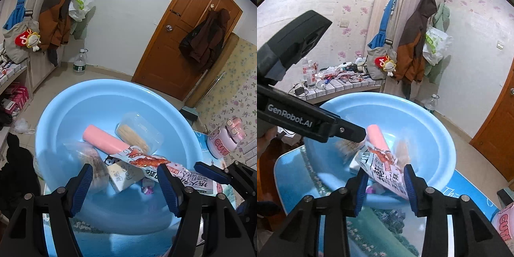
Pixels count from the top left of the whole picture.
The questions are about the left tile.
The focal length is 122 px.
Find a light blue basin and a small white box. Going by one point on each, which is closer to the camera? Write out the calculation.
Light blue basin: pixel (62, 126), depth ≈ 15.9 cm
Small white box: pixel (123, 176), depth ≈ 18.8 cm
Comparison: 15.9 < 18.8
Answer: light blue basin
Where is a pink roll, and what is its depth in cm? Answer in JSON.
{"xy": [105, 141], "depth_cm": 21.2}
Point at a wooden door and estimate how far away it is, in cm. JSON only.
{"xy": [175, 51], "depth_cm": 114.5}
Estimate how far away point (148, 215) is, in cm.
11.1
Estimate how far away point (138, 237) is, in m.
0.149
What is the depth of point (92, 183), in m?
0.152
